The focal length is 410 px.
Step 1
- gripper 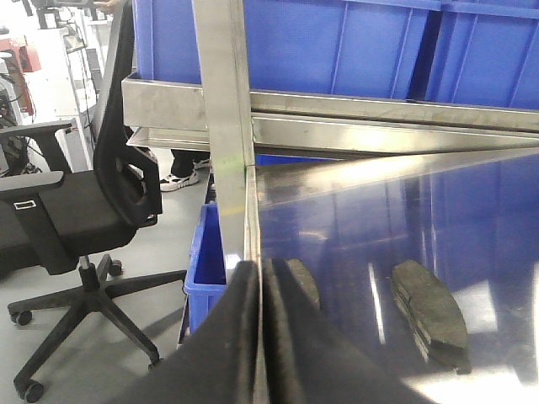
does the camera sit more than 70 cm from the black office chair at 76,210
Yes
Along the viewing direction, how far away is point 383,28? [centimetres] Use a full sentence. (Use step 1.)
The camera is separated from point 383,28 by 64.5 cm.
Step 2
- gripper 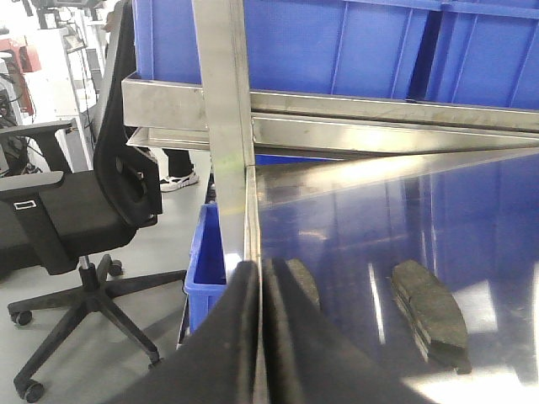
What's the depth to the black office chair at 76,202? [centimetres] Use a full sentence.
The distance between the lens and the black office chair at 76,202 is 118.0 cm.
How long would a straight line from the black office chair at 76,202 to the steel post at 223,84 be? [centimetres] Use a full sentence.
distance from the black office chair at 76,202 to the steel post at 223,84 is roughly 79.6 cm
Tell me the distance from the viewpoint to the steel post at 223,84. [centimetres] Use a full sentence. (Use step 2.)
Along the camera's viewing axis, the steel post at 223,84 is 56.0 cm out.
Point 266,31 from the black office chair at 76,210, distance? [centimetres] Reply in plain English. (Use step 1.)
Straight-line distance, point 266,31 to the black office chair at 76,210: 77.0 cm.
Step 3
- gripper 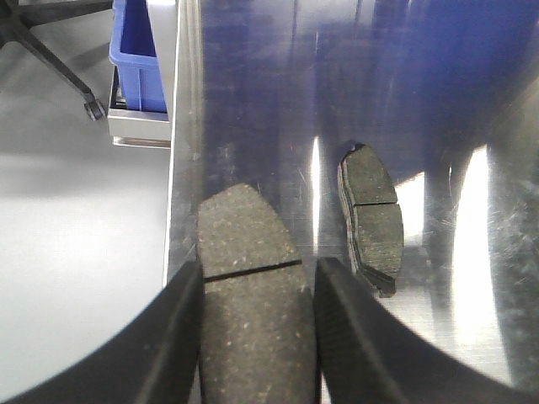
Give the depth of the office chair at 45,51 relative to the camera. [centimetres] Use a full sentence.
Relative to the camera, the office chair at 45,51 sits at a depth of 116.7 cm.
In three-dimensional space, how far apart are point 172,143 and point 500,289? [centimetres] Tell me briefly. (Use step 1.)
Straight-line distance, point 172,143 to point 500,289: 47.8 cm.
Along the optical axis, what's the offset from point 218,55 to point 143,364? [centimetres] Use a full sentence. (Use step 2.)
Point 143,364 sits deeper in the scene than point 218,55, by 75.9 cm.
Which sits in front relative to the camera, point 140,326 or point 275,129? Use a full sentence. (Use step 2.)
In the depth comparison of point 140,326 and point 275,129, the closer one is point 275,129.
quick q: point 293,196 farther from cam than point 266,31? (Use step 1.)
No
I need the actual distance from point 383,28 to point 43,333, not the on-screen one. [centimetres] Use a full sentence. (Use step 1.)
The Euclidean distance from point 383,28 to point 43,333 measures 137.3 cm.
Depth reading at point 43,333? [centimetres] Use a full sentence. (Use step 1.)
The depth at point 43,333 is 138.9 cm.
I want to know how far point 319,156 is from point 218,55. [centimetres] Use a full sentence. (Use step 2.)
The segment joining point 319,156 and point 218,55 has a length of 20.5 cm.
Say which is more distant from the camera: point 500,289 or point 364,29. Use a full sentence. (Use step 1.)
Of point 500,289 and point 364,29, the camera is farther from point 364,29.
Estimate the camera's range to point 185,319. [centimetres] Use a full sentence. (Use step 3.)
Point 185,319 appears at a camera distance of 9.2 cm.
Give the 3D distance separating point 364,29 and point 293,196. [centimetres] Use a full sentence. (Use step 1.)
The direct distance between point 364,29 and point 293,196 works out to 30.6 cm.
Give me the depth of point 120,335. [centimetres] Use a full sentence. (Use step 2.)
Looking through the camera, point 120,335 is about 141.0 cm away.
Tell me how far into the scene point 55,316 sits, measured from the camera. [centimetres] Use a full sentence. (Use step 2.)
The distance from the camera to point 55,316 comes out to 146.2 cm.
